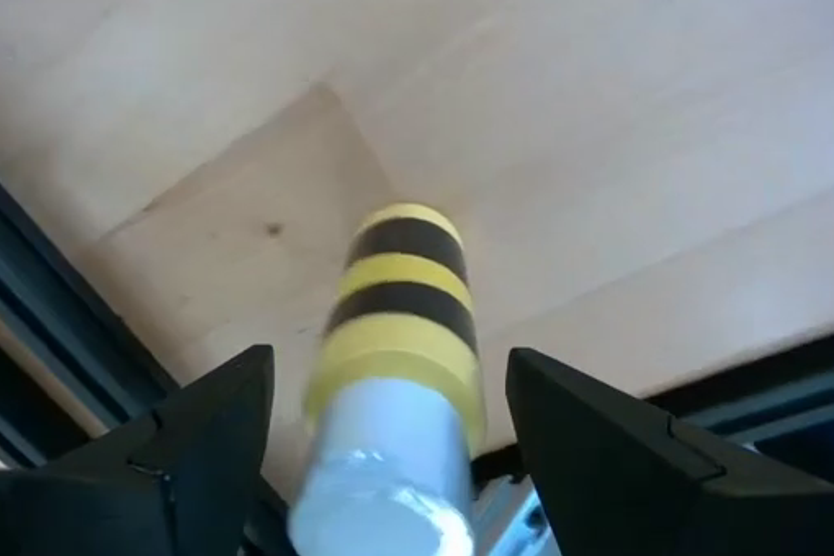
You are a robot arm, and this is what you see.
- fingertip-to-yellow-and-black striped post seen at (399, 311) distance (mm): 19
